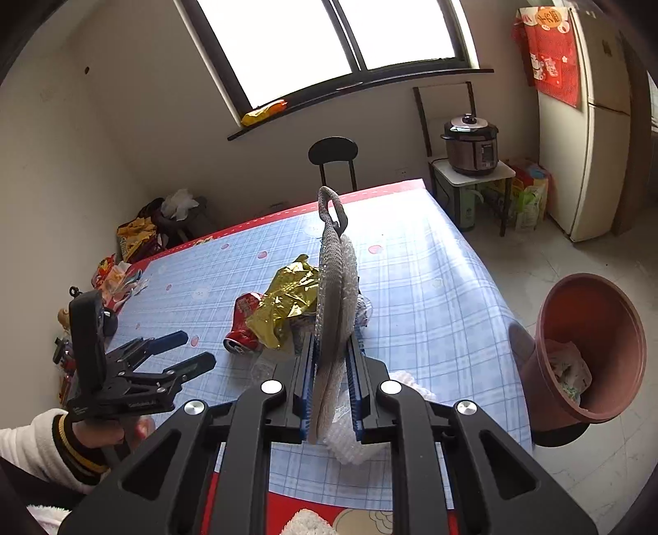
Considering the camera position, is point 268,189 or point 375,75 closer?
point 375,75

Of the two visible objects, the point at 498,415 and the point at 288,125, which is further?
the point at 288,125

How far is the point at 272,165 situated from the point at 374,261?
3.802 feet

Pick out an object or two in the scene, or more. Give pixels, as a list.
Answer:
- brown plastic pot (584, 350)

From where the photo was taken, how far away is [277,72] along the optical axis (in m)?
1.07

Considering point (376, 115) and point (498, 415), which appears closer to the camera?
point (498, 415)

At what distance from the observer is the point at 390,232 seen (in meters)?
0.48

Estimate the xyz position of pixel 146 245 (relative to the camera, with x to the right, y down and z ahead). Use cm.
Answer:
(-94.4, -14.8, 107.1)

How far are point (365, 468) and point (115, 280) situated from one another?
1238 millimetres

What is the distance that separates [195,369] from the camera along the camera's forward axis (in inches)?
7.69

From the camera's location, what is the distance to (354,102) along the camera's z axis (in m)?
1.10

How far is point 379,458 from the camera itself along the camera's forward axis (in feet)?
0.74

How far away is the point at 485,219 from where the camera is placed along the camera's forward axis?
4.525 ft

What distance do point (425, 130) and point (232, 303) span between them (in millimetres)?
1338

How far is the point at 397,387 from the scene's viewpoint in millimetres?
73

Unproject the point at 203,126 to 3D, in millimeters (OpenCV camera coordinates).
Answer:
(-702, -837, 1134)

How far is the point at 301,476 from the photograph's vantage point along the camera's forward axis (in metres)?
0.23

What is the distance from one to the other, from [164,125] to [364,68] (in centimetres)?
120.1
